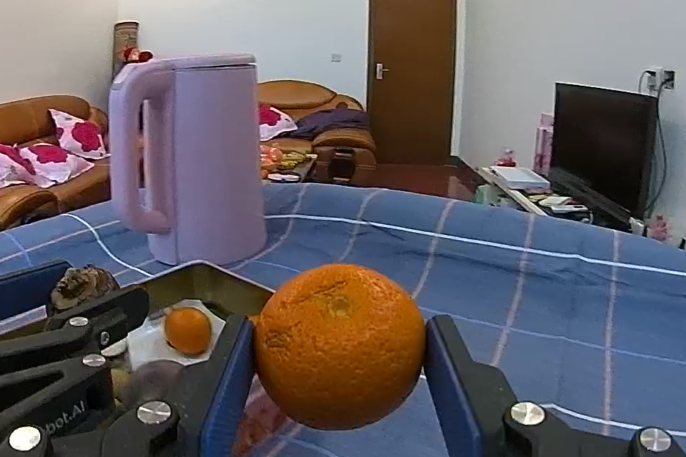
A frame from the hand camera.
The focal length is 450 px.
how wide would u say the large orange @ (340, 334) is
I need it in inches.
1.7
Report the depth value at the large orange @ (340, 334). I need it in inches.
4.0
